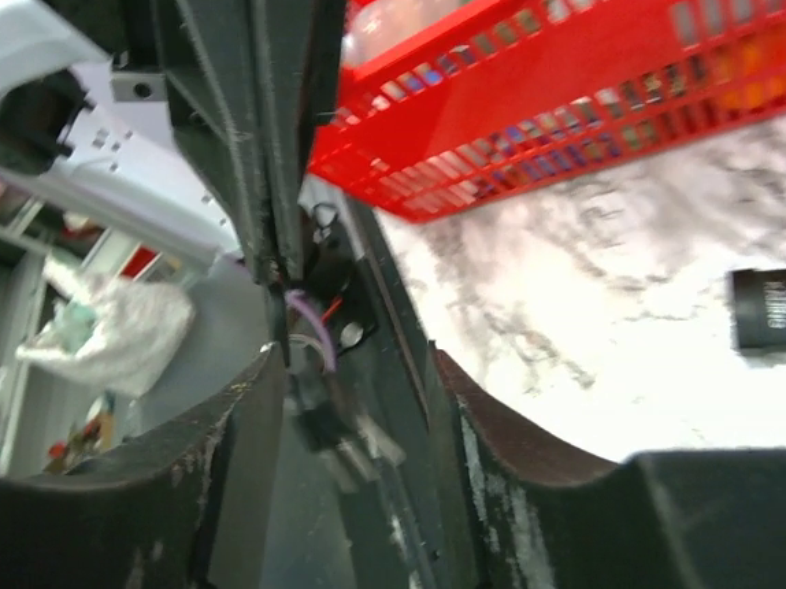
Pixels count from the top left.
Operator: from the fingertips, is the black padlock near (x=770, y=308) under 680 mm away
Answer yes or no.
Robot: Yes.
